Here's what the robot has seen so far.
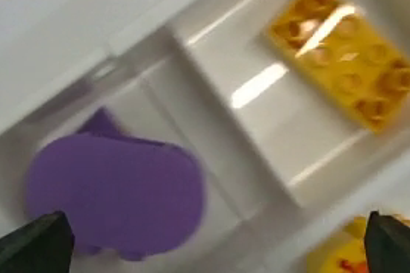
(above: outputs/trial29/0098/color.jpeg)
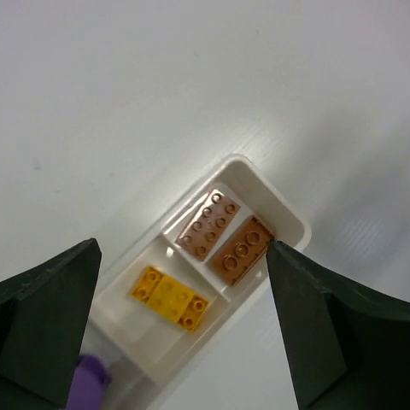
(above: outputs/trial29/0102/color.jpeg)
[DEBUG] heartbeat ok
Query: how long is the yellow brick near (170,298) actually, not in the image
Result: 6.3 centimetres.
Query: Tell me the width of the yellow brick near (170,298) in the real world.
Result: 3.2 centimetres.
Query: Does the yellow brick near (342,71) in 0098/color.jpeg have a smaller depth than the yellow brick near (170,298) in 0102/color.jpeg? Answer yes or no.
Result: Yes.
